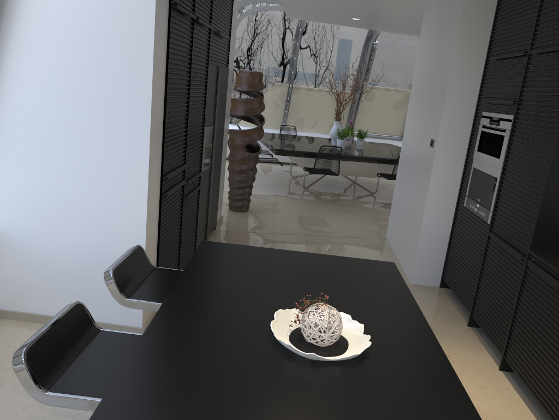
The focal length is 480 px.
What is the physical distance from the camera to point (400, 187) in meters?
5.55

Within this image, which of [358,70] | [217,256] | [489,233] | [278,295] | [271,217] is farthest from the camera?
[358,70]

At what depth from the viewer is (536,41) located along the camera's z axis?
3249mm

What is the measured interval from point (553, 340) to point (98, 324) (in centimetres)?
274

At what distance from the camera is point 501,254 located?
11.2ft

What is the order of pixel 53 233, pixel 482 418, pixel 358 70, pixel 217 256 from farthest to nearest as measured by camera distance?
pixel 358 70 → pixel 53 233 → pixel 482 418 → pixel 217 256

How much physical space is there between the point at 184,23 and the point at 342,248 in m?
3.06

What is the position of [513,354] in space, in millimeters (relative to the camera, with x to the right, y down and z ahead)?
(1500, 923, 3105)

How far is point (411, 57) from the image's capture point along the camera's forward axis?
35.5 feet

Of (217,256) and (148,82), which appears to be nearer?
(217,256)

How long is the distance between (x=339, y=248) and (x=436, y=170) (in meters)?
1.52

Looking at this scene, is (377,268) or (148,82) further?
(148,82)

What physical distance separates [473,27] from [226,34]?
231cm

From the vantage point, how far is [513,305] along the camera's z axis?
3163 mm

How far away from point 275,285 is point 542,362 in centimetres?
175

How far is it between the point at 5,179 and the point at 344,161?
571 centimetres

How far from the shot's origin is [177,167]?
359 centimetres

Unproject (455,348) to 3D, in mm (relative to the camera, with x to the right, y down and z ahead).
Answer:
(1260, 990, 3476)

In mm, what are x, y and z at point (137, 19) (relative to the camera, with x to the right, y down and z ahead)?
(-794, -1066, 2712)

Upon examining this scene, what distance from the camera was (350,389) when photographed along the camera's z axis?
139 centimetres

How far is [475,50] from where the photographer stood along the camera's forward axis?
4.09 meters

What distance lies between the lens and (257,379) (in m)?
1.39
